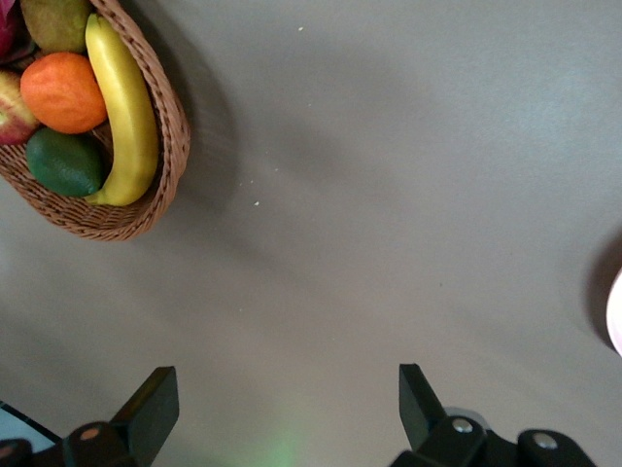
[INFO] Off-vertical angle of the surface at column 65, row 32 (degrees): 51°
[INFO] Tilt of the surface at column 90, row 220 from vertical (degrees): 24°
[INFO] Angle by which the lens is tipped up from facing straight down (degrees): 27°
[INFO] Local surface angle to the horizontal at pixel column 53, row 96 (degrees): 21°
